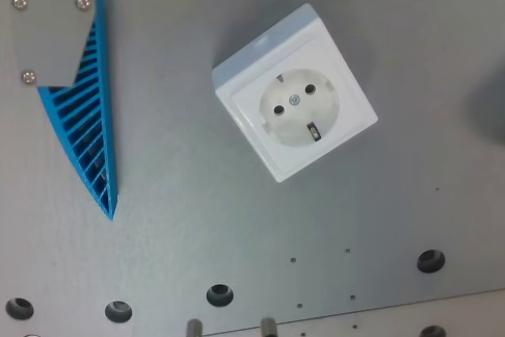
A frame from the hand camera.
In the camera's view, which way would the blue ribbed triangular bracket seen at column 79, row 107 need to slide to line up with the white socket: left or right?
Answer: right
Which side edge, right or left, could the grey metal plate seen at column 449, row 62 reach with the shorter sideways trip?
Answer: right
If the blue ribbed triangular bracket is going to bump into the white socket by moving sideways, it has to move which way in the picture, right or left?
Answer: right
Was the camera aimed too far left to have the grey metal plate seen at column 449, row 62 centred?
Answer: yes
